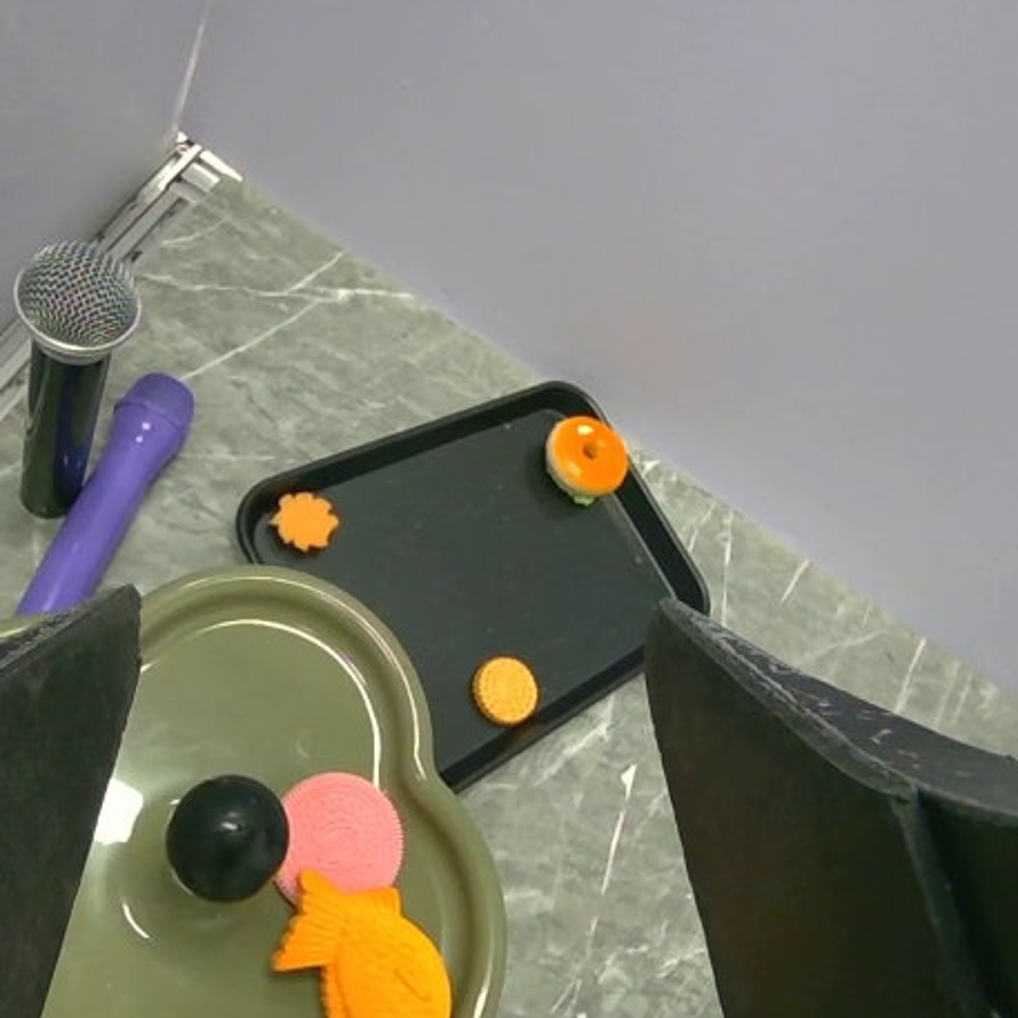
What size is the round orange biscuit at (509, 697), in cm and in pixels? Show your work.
True size: about 4.8 cm
Edges: (490, 659), (521, 721)
Size in the image = sqrt((521 - 490)^2 + (721 - 659)^2) = 69 px
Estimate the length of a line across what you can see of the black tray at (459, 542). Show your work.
True size: about 24.4 cm
Edges: (393, 437), (572, 717)
Size in the image = sqrt((572 - 393)^2 + (717 - 437)^2) = 332 px
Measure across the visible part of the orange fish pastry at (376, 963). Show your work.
True size: about 5.1 cm
Edges: (281, 942), (448, 979)
Size in the image = sqrt((448 - 281)^2 + (979 - 942)^2) = 171 px
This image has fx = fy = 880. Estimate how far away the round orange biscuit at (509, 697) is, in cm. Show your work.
Distance from the camera = focal length * true size / size in the image = 880 * 4.8 / 69 = 61.2 cm
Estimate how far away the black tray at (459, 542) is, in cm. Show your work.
Distance from the camera = focal length * true size / size in the image = 880 * 24.4 / 332 = 64.7 cm
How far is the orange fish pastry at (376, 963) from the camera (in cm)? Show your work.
Distance from the camera = focal length * true size / size in the image = 880 * 5.1 / 171 = 26.2 cm
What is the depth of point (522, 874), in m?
0.577
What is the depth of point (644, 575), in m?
0.725
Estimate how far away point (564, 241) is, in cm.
66.7
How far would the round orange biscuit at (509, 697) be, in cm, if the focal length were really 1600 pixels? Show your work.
Distance from the camera = focal length * true size / size in the image = 1600 * 4.8 / 69 = 111.3 cm
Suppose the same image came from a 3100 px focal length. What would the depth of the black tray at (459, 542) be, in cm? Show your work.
Distance from the camera = focal length * true size / size in the image = 3100 * 24.4 / 332 = 227.8 cm
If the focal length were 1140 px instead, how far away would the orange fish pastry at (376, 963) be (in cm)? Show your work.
Distance from the camera = focal length * true size / size in the image = 1140 * 5.1 / 171 = 34.0 cm
